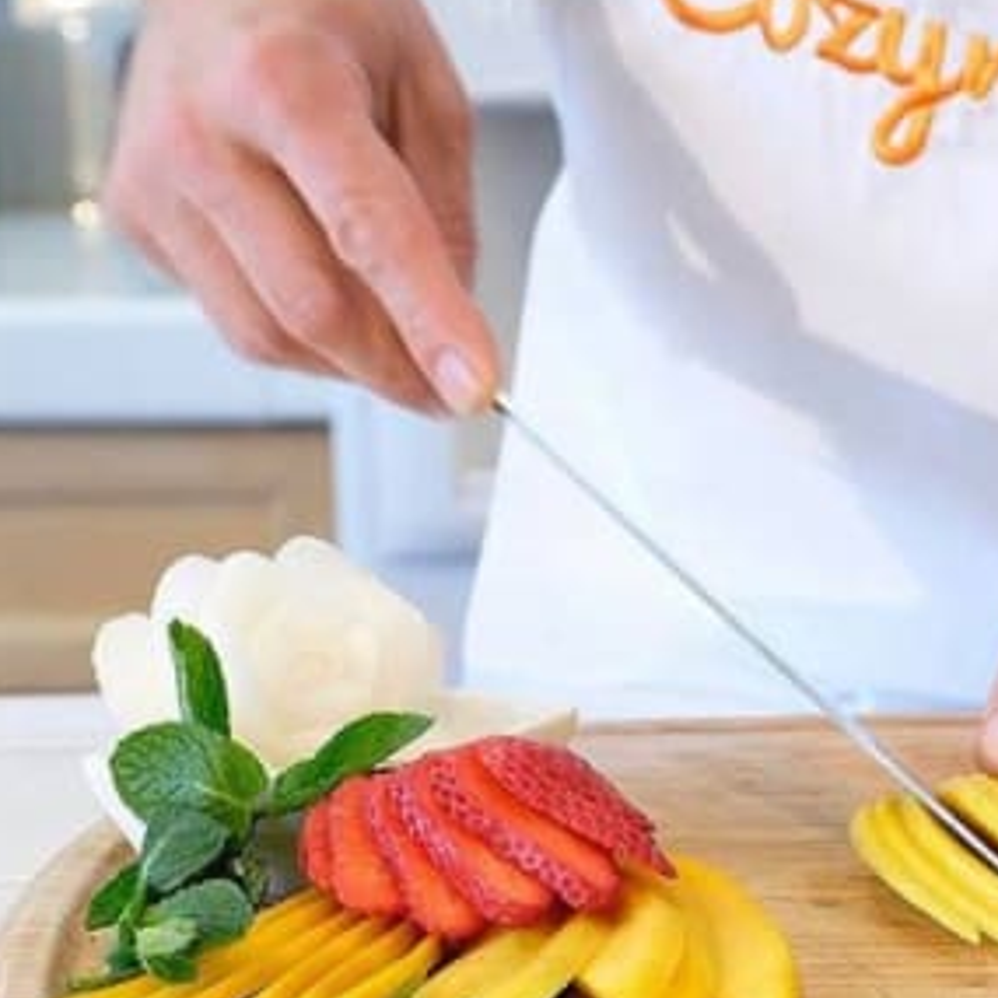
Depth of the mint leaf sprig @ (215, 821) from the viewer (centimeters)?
103.6 cm.
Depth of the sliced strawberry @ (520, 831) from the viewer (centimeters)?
101.8 cm.
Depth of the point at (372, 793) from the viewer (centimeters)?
103.4 cm.
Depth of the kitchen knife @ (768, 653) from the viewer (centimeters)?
109.2 cm.
